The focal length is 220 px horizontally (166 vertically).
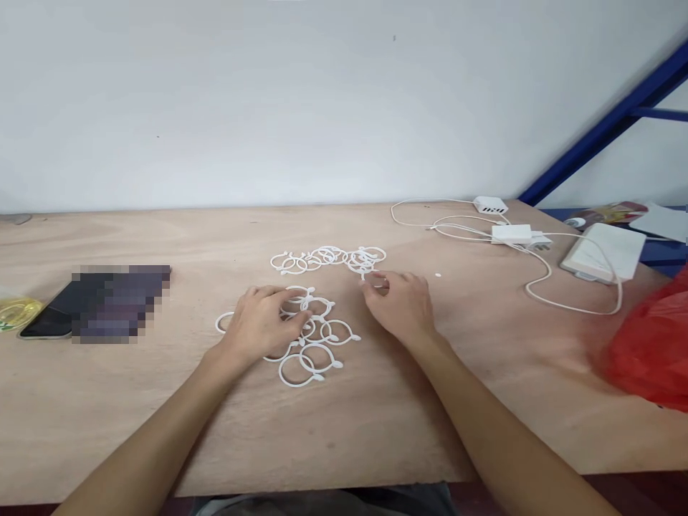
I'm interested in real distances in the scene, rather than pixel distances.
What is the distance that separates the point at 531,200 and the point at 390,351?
2.304ft

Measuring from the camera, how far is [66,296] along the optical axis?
0.26m

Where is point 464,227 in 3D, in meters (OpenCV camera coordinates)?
(0.261, -0.092, 0.591)

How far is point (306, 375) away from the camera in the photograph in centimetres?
26.0

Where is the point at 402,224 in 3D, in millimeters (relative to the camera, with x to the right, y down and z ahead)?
(128, -105, 570)

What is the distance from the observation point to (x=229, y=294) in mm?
329

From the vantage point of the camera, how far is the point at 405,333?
288 mm

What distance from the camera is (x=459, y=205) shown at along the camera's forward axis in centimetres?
68.1

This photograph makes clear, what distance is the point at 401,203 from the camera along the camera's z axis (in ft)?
2.14

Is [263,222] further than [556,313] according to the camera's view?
Yes

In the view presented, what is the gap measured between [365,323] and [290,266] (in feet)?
0.56

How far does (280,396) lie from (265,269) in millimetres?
237

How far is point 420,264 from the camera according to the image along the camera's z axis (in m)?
0.47

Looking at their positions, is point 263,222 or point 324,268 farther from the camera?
point 263,222

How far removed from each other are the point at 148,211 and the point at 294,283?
0.47m

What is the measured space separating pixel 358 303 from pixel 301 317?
11.8cm

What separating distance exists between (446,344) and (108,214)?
759 millimetres

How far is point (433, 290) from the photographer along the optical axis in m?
0.42

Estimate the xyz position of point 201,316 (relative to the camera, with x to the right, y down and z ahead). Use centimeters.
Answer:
(-21.2, 11.7, 29.2)

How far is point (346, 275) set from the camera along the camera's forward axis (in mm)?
409
